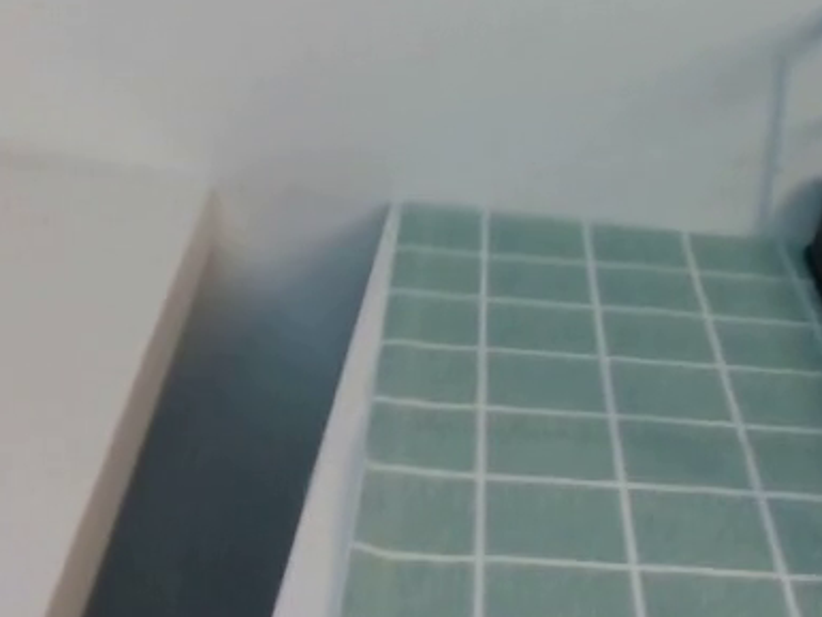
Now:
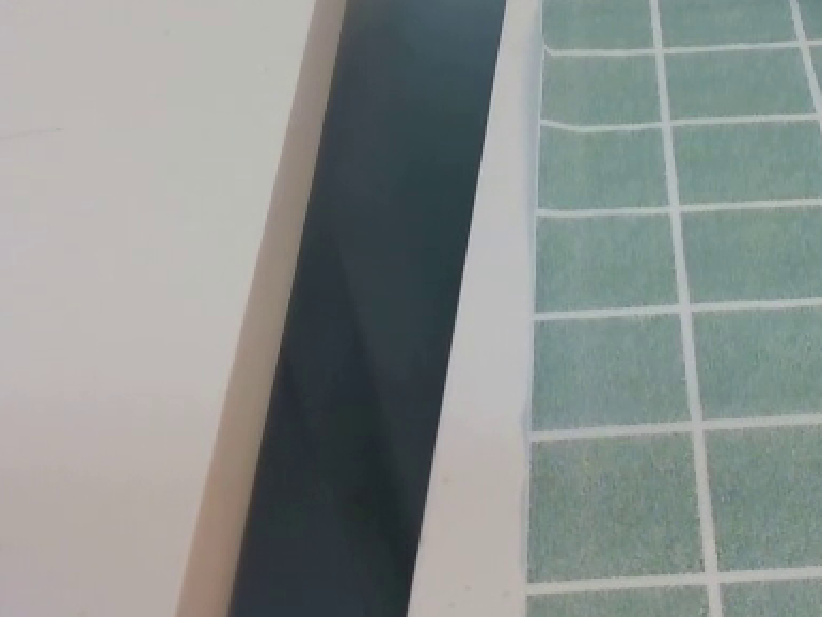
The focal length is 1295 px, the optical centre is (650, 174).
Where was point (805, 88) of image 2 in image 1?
[621, 535]
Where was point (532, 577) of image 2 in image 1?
out of view
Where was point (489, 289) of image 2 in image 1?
out of view
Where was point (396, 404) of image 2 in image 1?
out of view
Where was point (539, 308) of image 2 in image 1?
out of view
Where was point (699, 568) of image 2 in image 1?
out of view
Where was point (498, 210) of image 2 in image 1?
out of view
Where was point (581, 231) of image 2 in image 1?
out of view
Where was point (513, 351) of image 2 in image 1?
out of view
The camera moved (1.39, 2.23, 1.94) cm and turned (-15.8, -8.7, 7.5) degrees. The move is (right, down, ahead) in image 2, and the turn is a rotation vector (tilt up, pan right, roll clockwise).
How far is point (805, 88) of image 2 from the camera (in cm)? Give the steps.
In image 1: (621, 535)
Lens distortion: small
Corrected for the turn = (621, 535) rotated by (15.8, 8.7, -7.5) degrees = (840, 159)
Parallax in y = 159 - 88 = 71 px
Pixels from centre = 159 - 174 = -15 px
Depth = (focal length * move down - pixels from centre * move ahead) / parallax = (1295 * 2.23 - (-15) * 1.94) / 71 = (2887.85 - (-29.1)) / 71 = 2916.95 / 71 = 41.1 cm
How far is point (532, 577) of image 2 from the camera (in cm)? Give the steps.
In image 1: out of view, so can't triangulate
Depth by eye ≈ 27.9 cm
